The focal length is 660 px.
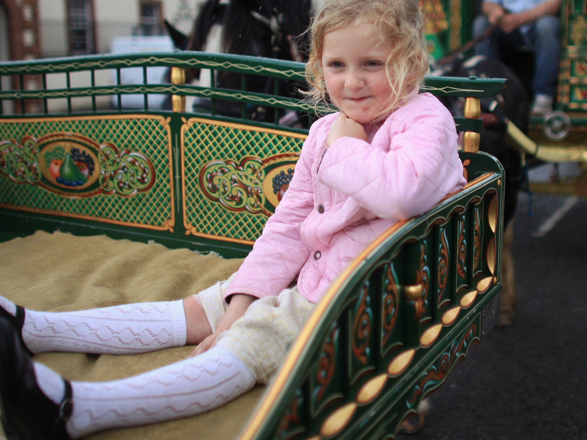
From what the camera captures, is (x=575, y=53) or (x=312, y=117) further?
(x=575, y=53)

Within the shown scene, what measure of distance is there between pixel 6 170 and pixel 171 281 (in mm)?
1710

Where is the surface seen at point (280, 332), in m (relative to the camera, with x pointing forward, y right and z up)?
(1.89, -0.03, -0.31)

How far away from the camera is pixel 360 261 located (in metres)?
1.54

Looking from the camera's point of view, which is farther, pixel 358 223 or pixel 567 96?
pixel 567 96

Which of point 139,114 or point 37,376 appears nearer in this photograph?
point 37,376

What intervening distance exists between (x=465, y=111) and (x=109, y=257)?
1.73m

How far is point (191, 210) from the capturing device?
330 cm

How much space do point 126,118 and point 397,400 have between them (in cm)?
221

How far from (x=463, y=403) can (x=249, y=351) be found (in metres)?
2.33

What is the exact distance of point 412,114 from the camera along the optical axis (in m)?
1.85

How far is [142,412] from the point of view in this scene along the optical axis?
173 centimetres

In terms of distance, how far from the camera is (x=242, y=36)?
12.7ft

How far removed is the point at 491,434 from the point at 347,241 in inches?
78.9

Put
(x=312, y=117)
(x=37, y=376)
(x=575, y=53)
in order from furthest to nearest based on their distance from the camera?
(x=575, y=53) → (x=312, y=117) → (x=37, y=376)

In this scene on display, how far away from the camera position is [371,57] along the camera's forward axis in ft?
5.93

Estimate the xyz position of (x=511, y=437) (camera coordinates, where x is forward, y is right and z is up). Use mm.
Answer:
(3388, 1108, -1103)

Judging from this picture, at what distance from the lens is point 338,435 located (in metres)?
1.55

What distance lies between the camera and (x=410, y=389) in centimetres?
185

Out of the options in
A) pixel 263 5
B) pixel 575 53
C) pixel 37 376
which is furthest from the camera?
pixel 575 53

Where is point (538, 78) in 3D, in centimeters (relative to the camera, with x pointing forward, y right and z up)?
(558, 215, 124)

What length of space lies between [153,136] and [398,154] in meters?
1.91

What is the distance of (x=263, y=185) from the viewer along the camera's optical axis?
3053 mm
